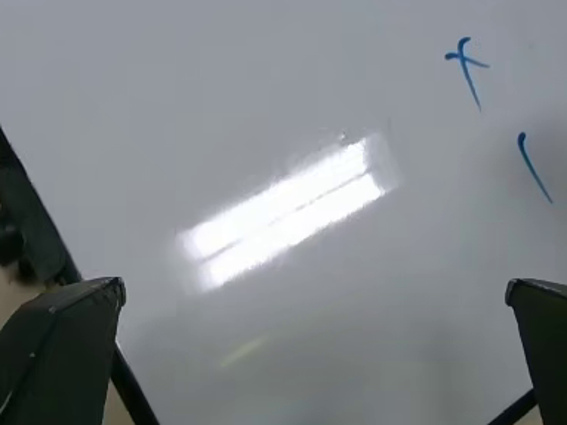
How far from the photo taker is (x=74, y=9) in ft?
0.577

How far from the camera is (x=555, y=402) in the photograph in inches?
3.46

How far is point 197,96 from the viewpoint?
182 millimetres

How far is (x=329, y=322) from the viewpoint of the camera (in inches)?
6.73

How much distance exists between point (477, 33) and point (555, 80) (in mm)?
38

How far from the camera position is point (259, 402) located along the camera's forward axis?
0.518 feet

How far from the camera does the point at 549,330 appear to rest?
9.2 centimetres

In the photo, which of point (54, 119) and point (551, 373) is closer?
point (551, 373)

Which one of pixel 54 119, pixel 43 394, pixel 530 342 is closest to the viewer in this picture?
pixel 43 394

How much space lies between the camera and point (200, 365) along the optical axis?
15.6 centimetres

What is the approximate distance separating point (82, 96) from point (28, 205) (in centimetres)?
3.6

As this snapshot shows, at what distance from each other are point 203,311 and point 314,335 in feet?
0.109

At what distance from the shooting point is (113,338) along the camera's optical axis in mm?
101

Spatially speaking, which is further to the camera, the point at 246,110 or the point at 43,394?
the point at 246,110

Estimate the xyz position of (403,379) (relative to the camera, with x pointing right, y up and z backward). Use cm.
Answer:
(3.5, -5.0, -17.1)

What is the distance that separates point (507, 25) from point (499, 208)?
0.255 ft

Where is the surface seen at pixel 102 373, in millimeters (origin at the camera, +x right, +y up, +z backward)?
(-29, -26, -92)

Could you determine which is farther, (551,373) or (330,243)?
(330,243)

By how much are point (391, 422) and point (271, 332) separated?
44mm

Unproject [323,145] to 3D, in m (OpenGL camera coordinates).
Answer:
(0.013, 0.021, -0.191)

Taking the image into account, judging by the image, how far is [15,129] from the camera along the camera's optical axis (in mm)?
160

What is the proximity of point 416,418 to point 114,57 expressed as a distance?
0.139m

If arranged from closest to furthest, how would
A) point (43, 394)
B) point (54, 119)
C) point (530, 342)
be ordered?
1. point (43, 394)
2. point (530, 342)
3. point (54, 119)
